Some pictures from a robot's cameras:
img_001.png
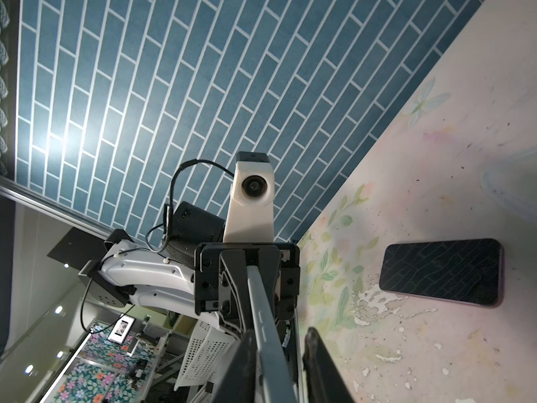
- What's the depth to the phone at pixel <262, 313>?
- 106 millimeters from the camera.
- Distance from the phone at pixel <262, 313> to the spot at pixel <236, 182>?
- roughly 87 millimeters
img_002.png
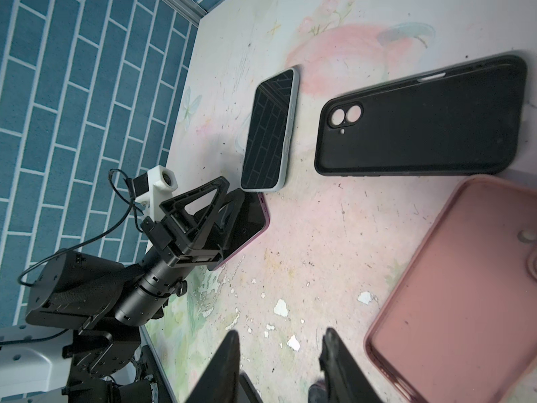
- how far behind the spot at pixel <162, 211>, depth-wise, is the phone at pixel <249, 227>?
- Roughly 42 millimeters farther from the camera.
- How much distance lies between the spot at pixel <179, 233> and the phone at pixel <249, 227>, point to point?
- Just about 97 millimeters.
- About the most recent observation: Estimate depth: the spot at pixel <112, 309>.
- Looks like 255 millimeters.
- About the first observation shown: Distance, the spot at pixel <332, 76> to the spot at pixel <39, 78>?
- I get 712 millimeters.
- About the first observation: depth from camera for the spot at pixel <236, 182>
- Around 164 millimeters.
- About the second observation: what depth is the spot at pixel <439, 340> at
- Somewhere near 150 millimeters.
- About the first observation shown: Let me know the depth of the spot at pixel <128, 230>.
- The camera is 785 millimeters from the spot at pixel <128, 230>.
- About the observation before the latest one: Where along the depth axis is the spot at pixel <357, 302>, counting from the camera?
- The spot at pixel <357, 302> sits about 376 millimeters away.
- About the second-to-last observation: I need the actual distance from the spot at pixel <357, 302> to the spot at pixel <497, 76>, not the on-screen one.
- I'd say 397 millimeters.
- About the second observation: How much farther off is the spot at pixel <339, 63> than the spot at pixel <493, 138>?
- 109 millimeters, approximately.
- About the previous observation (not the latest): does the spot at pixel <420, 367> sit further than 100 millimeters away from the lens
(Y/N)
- Y
